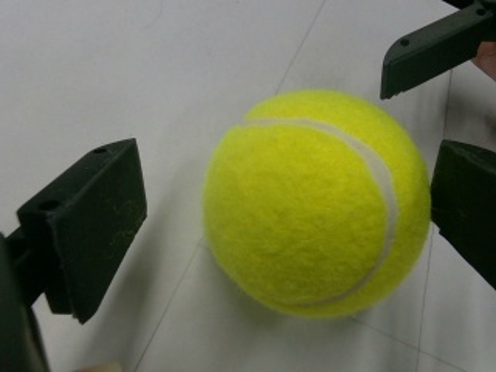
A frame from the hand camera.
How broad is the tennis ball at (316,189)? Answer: 2.1 in.
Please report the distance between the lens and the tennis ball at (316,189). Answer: 2.8 in.
